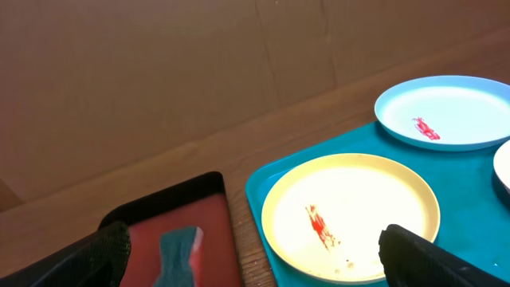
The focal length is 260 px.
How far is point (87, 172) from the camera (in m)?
0.611
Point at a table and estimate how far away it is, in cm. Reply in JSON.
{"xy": [239, 143], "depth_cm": 54.0}
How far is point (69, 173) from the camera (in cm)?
60.4
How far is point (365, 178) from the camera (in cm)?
33.5
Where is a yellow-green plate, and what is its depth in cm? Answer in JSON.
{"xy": [351, 210], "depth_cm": 30.0}
